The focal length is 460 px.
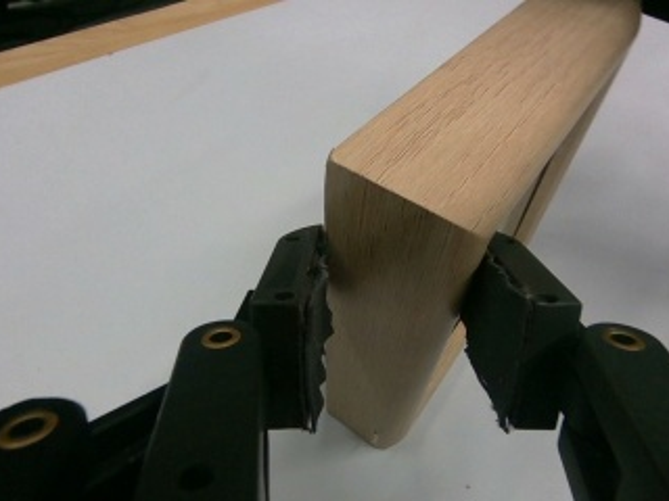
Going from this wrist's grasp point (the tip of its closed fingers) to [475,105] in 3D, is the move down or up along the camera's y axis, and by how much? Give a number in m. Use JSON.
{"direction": "up", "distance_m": 0.036}

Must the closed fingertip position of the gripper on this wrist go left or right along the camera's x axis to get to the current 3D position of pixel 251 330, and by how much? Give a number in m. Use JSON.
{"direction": "left", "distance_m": 0.027}

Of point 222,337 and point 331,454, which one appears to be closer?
point 222,337

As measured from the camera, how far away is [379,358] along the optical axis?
0.346 ft

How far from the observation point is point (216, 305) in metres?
0.203

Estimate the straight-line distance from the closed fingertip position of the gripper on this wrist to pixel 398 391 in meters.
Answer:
0.028

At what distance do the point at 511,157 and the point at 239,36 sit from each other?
34.0 centimetres

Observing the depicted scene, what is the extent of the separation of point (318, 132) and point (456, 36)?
0.177m

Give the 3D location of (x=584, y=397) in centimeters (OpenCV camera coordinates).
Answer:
(3.4, 2.0, 6.1)

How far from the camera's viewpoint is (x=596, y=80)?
10.2cm

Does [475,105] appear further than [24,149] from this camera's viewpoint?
No

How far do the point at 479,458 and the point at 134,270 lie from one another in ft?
0.551

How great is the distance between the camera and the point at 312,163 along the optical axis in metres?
0.265

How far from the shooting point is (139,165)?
0.261 meters

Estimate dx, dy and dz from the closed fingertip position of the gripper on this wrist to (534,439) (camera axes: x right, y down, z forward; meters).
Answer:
(0.060, 0.063, 0.053)

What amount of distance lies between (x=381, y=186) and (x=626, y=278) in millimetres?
199

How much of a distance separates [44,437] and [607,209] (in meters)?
0.271

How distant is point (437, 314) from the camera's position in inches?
3.24

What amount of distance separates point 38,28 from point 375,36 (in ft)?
5.900

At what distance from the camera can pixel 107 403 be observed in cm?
17.4

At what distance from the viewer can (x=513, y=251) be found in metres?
0.079

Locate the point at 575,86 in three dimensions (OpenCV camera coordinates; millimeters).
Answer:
(54, -36, 98)

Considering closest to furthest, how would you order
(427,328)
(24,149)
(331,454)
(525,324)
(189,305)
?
(525,324) < (427,328) < (331,454) < (189,305) < (24,149)

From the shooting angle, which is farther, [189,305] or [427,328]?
[189,305]

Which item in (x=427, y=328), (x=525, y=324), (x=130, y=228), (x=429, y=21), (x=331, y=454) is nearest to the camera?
(x=525, y=324)

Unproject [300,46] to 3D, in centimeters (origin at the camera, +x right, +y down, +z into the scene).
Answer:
(-2.7, -15.9, 35.4)

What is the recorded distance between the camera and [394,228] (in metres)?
0.074
